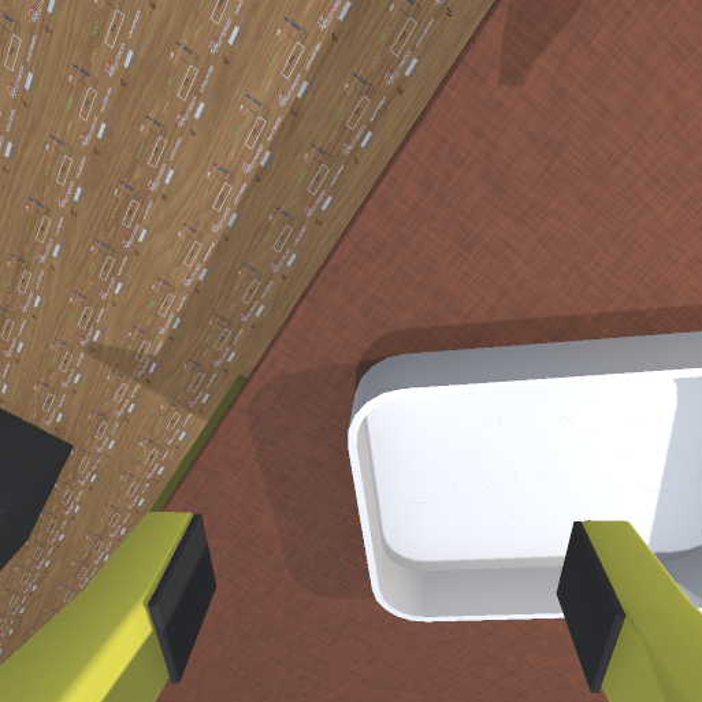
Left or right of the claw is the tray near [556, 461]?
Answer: right
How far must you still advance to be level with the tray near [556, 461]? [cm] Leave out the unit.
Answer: 18.7
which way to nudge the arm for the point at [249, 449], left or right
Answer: left
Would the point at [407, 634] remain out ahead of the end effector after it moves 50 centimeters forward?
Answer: no
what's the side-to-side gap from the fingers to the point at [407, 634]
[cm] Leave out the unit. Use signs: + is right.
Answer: 1.5
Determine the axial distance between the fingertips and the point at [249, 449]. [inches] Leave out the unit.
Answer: 7.7
